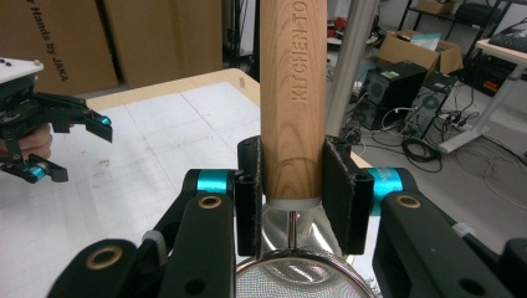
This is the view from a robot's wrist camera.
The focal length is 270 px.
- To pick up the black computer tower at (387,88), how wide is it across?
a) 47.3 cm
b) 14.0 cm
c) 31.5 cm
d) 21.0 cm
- c)
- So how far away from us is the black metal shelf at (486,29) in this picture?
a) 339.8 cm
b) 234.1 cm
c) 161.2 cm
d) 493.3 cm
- b)
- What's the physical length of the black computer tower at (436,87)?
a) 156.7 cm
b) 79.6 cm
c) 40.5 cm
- c)
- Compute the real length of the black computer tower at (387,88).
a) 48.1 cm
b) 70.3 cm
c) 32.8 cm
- a)
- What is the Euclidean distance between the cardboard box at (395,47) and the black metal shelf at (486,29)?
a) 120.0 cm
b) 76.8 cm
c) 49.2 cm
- b)
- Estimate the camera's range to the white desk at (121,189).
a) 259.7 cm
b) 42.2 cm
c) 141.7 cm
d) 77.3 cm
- b)
